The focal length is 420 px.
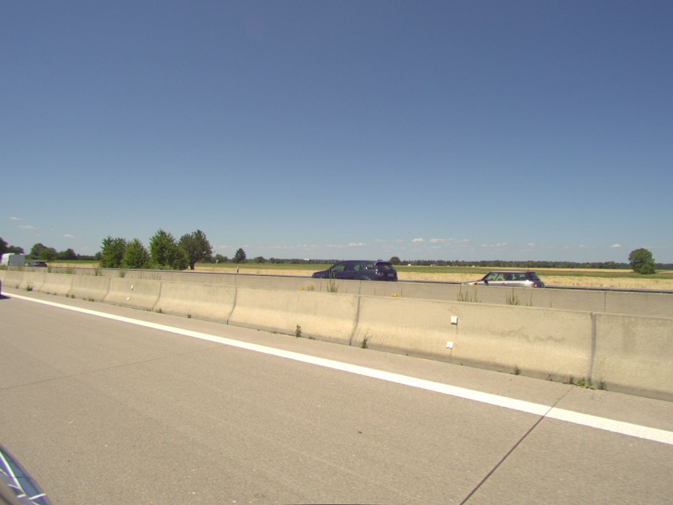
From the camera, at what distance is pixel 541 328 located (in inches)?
208

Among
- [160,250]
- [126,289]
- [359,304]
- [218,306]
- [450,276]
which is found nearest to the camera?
[359,304]

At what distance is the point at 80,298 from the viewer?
1504 centimetres

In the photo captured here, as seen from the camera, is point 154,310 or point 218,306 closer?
point 218,306

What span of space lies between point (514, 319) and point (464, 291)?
283cm

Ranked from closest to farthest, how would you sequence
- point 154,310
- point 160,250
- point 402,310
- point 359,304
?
point 402,310 < point 359,304 < point 154,310 < point 160,250

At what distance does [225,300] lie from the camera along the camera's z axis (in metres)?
9.58

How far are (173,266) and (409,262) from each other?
4835 cm

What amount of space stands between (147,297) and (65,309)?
8.37 ft

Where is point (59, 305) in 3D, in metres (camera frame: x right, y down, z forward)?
(-8.90, 1.67, 13.50)

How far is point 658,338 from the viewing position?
4544mm

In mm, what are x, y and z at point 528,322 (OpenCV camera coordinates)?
(2502, 895, 5486)

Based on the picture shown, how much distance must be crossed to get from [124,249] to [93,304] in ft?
206

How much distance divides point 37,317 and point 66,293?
6.00 metres

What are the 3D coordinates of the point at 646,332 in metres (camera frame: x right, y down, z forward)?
(3.41, 0.85, 4.61)

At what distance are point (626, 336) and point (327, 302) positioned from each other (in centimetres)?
451

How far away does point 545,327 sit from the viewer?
5273 millimetres

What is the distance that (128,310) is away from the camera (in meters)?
12.2

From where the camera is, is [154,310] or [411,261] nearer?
[154,310]

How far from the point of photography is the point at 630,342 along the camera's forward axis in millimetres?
4681

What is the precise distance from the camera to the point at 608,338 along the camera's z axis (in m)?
4.85

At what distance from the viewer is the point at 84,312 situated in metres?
11.7

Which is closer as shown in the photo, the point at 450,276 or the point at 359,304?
the point at 359,304
